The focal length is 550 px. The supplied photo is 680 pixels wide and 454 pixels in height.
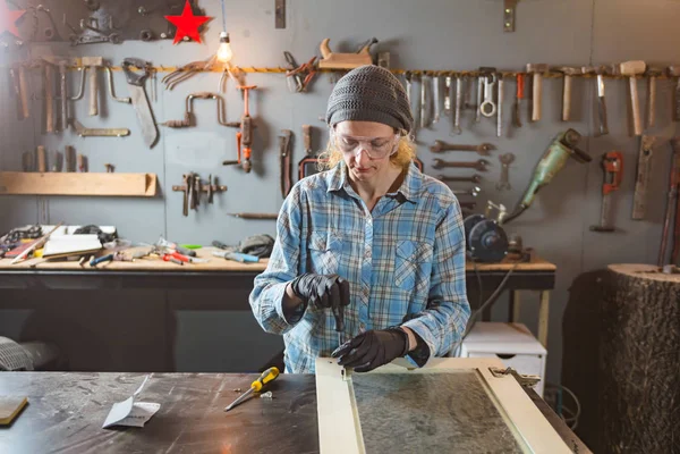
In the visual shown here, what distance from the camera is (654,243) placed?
3.34 meters

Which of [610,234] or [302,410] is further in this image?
[610,234]

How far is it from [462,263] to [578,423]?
2277mm

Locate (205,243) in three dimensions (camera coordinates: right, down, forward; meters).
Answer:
(-0.81, 0.10, 3.33)

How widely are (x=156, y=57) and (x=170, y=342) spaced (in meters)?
1.70

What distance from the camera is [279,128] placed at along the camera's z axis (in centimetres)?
325

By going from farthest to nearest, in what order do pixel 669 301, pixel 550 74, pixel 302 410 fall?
1. pixel 550 74
2. pixel 669 301
3. pixel 302 410

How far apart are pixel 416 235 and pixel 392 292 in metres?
0.17

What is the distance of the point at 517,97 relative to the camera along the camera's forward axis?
3.19 meters

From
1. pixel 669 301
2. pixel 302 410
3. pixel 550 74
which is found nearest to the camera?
pixel 302 410

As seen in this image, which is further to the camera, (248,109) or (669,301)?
(248,109)

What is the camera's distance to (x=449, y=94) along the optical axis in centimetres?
320

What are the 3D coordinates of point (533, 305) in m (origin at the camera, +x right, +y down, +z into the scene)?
(1.18, 0.48, 3.38)

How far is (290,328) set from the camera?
1.51 metres

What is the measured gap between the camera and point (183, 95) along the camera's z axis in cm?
322

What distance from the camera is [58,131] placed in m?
3.24

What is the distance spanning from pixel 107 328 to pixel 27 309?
1.57 feet

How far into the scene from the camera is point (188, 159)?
3.27 meters

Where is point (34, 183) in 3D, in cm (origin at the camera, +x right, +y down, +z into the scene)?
(-178, -25, 323)

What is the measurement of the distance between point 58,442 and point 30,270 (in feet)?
6.33

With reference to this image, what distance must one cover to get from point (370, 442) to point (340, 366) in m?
0.30

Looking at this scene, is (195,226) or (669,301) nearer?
(669,301)

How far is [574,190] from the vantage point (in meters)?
3.29
